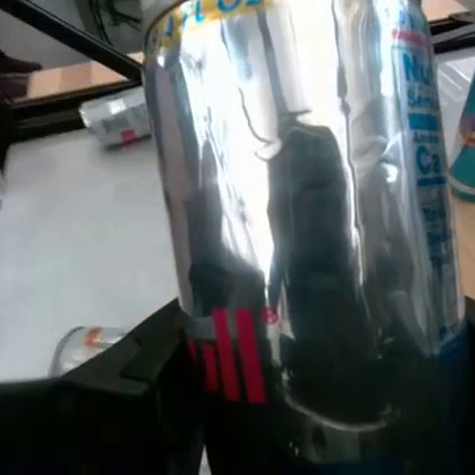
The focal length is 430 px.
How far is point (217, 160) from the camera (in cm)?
7.0
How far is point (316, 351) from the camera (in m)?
0.066
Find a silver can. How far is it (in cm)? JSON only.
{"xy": [304, 198], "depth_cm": 6.7}
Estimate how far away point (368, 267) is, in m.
0.067
